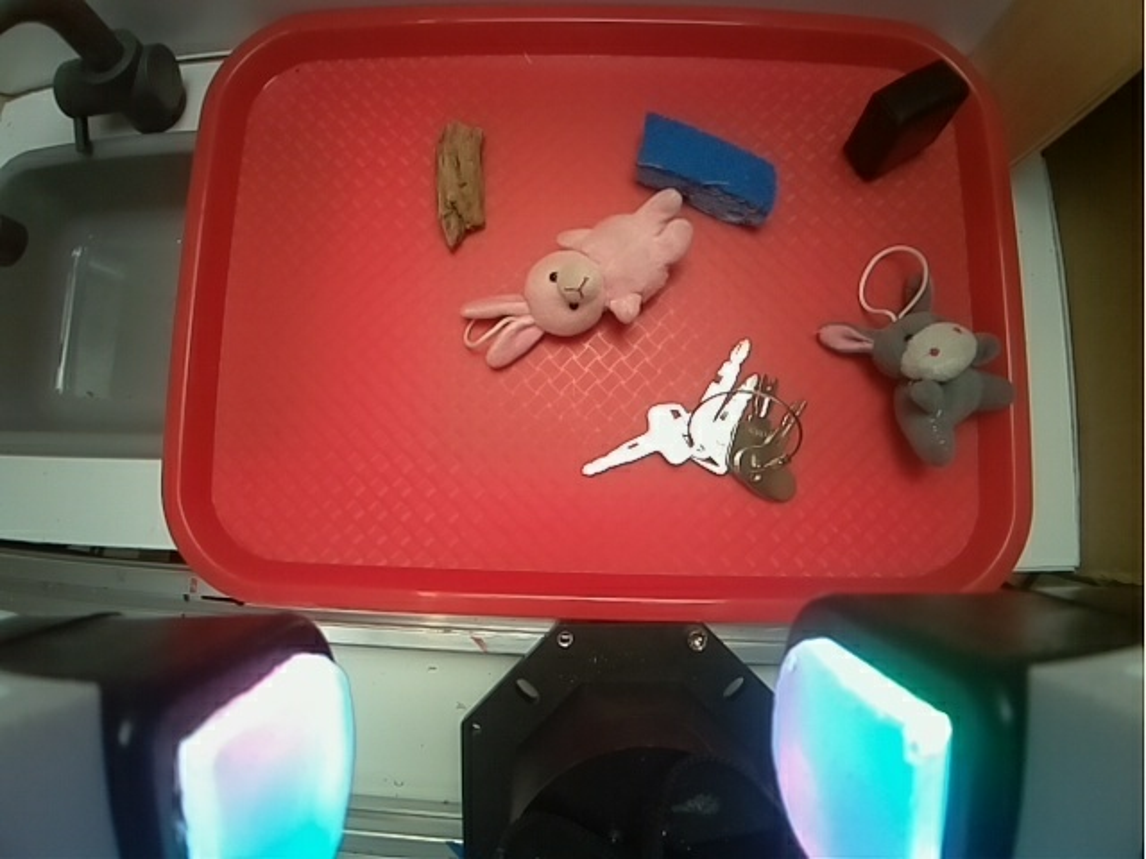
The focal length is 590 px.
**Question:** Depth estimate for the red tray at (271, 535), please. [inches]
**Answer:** Close to 11 in.

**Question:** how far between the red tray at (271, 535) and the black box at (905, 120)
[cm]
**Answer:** The distance is about 35 cm.

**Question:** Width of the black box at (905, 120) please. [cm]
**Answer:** Just about 6 cm.

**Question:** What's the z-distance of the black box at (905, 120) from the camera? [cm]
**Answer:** Around 25 cm.

